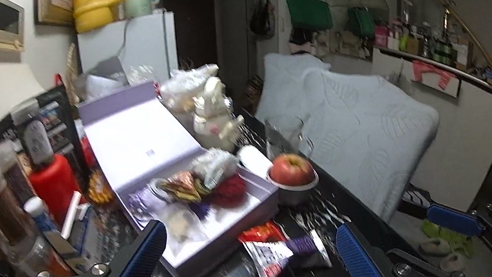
Input: To set a cup down right next to the lavender box near x=138, y=142, which side of the image should it go on, right or left?
a. left
b. right
Output: a
Input: Turn the image upside down: which of the red snack packet near x=269, y=232 or the red apple would now appear higher?
a. the red apple
b. the red snack packet
Output: b
